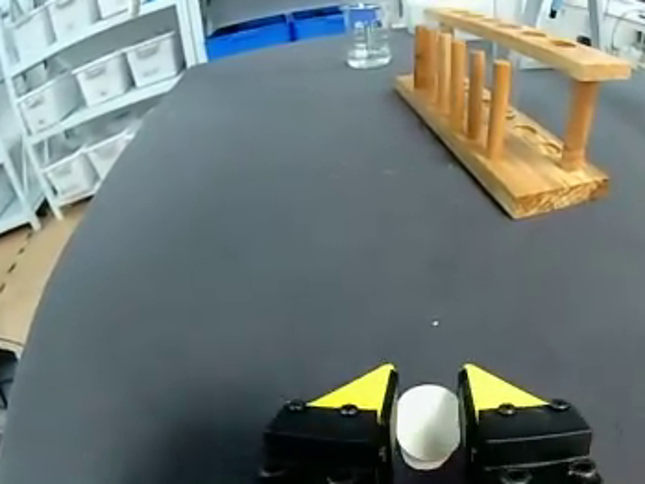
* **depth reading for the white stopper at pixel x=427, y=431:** 0.09 m
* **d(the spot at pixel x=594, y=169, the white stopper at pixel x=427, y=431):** 0.19 m
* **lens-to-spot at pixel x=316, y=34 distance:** 1.66 m
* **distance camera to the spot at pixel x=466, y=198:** 0.21 m
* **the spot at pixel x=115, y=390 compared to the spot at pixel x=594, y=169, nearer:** The spot at pixel x=115, y=390
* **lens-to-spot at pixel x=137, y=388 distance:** 0.15 m
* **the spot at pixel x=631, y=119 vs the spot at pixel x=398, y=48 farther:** The spot at pixel x=398, y=48
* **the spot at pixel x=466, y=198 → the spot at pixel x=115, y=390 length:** 0.21 m
